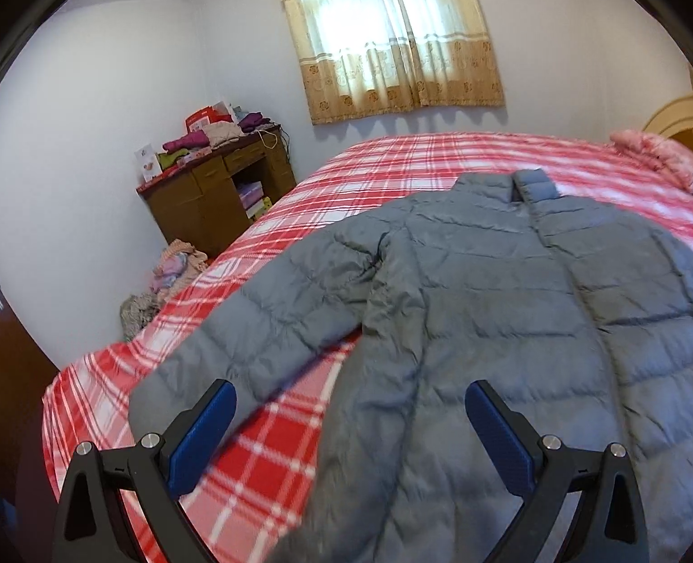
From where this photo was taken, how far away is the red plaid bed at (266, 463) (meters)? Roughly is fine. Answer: around 0.19 m
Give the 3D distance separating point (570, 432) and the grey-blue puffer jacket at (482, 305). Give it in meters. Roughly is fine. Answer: around 0.14 m
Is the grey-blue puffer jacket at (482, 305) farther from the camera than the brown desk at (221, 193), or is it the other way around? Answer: the brown desk
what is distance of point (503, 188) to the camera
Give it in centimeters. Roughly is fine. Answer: around 41 cm
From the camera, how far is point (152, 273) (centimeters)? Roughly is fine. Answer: around 160 cm
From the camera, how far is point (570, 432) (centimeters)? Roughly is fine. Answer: around 12 cm
